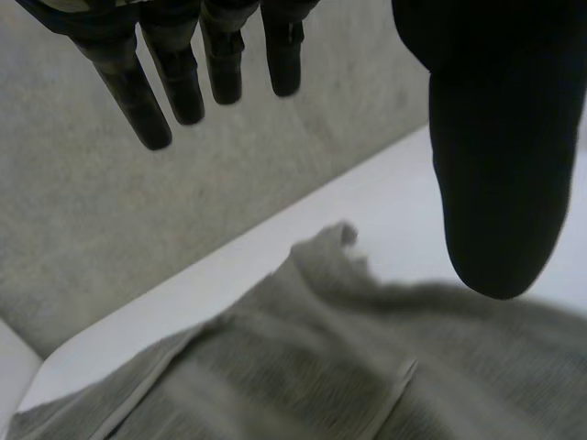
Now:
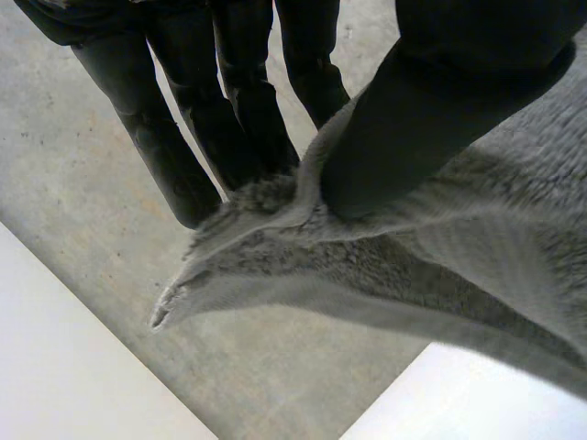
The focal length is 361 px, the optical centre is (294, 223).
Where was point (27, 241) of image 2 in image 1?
out of view
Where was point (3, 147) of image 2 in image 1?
out of view
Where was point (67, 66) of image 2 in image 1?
out of view
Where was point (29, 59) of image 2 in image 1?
out of view
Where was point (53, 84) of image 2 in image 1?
out of view
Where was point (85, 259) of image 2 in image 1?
out of view
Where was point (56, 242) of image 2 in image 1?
out of view
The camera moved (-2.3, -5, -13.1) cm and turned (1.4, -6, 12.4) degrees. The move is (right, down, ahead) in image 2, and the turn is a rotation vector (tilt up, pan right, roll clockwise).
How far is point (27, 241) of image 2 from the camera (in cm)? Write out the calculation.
Match in image 1: out of view, so can't triangulate
Depth ≈ 64.2 cm
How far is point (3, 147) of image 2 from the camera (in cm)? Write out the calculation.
Match in image 1: out of view, so can't triangulate
Depth ≈ 60.4 cm
